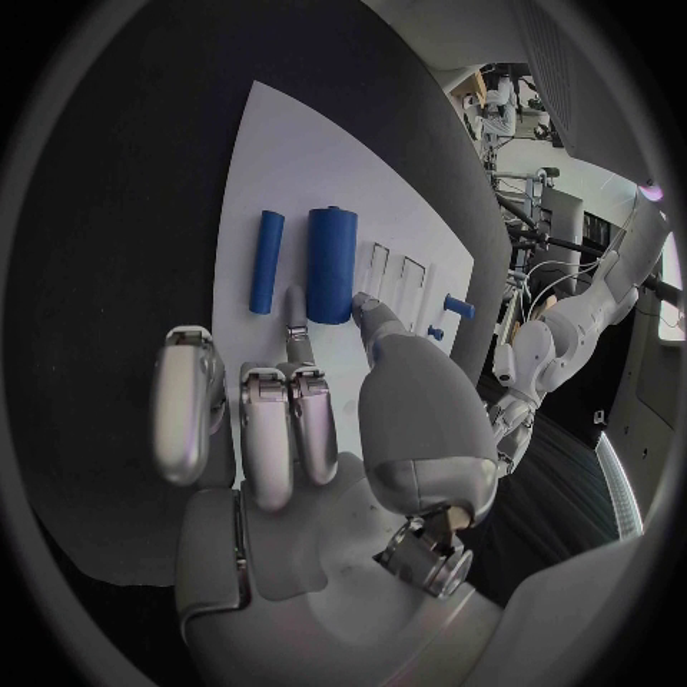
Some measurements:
**Tell me whether the spot at pixel [365, 143] is closer to the camera than the spot at pixel [182, 235]. Answer yes or no.**
No.

**Tell me the distance from the camera to the spot at pixel [292, 319]. I need it in centimeters.**
Approximately 12.9 centimeters.

**Which one is farther, camera-wise: the spot at pixel [348, 195] or the spot at pixel [341, 235]?**
The spot at pixel [348, 195].

**At what distance from the camera does the spot at pixel [276, 139] appear, in centimeters?**
Approximately 9.6 centimeters.

**what is distance of the spot at pixel [309, 232] to the camera
I need it in centimeters.**
Approximately 12.0 centimeters.

